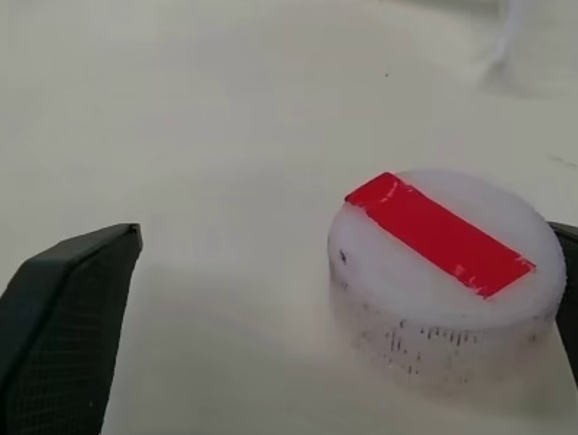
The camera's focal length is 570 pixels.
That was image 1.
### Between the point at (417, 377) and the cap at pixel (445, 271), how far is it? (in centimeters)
2.2

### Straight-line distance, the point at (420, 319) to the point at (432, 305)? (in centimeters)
0.3

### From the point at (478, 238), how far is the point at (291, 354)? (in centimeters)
3.7

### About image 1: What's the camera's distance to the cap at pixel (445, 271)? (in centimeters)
8.7

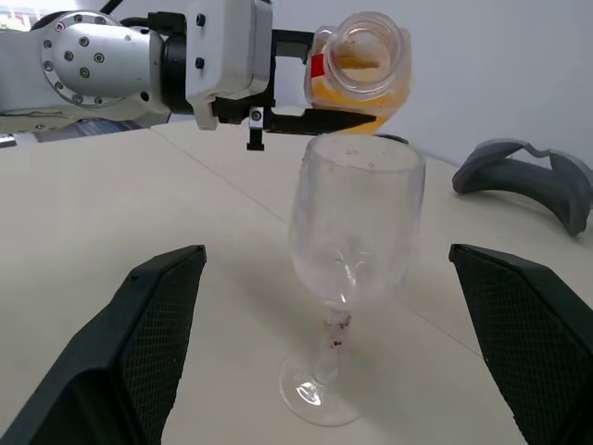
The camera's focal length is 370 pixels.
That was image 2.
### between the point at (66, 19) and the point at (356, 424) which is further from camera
point at (356, 424)

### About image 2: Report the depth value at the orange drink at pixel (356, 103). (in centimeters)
21.1

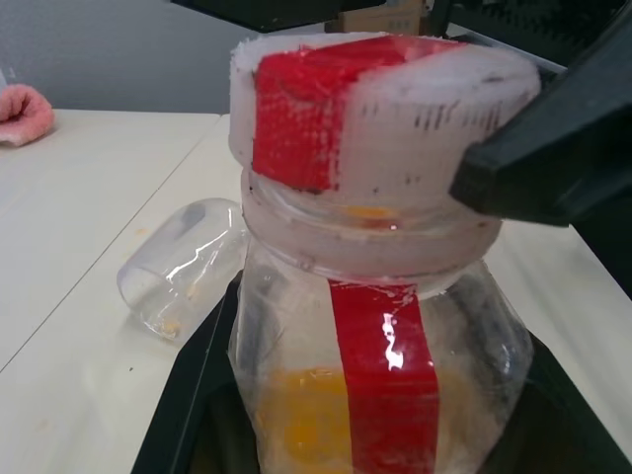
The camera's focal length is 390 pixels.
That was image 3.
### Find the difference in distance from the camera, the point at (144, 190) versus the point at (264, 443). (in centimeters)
33.6

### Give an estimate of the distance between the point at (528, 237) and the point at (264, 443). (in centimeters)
32.1

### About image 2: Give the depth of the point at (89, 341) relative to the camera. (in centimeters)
6.0

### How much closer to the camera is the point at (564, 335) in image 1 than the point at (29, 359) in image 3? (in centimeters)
14.0

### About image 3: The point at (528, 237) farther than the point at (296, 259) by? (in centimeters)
26.0

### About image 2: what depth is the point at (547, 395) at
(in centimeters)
6.5

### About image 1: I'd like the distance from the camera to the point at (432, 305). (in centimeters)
8.6

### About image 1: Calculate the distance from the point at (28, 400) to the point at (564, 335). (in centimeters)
7.6

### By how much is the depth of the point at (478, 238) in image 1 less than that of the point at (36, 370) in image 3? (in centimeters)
13.3

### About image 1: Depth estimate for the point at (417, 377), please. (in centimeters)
9.8

